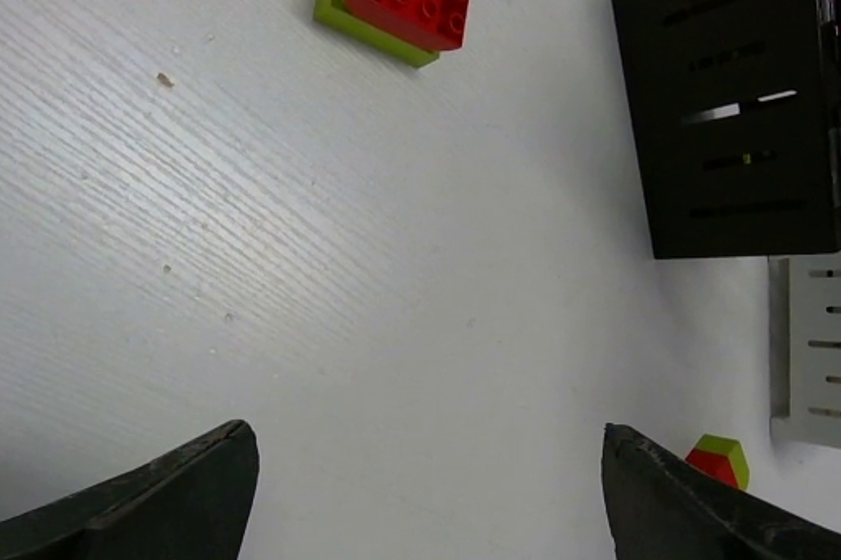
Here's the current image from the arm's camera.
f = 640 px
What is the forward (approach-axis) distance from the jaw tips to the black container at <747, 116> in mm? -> 284 millimeters
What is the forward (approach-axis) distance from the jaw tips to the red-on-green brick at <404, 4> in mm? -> 232 millimeters
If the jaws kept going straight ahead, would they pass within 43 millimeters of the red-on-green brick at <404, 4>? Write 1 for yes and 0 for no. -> 1
